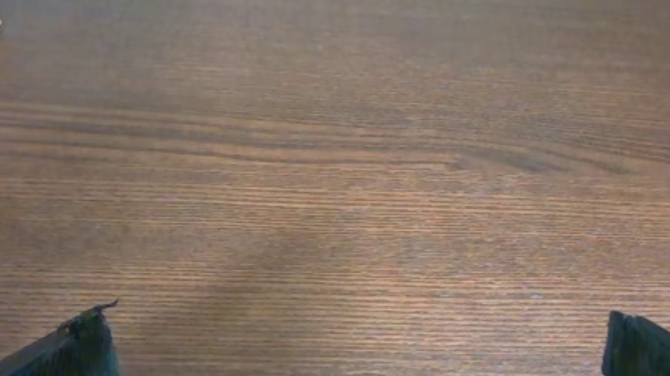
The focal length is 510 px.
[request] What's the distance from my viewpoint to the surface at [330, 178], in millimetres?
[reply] about 261 millimetres
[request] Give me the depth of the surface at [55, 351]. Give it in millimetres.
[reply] about 81 millimetres
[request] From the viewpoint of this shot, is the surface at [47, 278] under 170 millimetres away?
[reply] no
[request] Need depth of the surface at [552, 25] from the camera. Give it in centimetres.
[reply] about 35.3 centimetres
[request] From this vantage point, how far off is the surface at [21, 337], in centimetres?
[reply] about 20.9 centimetres
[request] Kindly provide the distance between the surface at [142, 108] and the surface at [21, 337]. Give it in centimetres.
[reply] about 12.7 centimetres
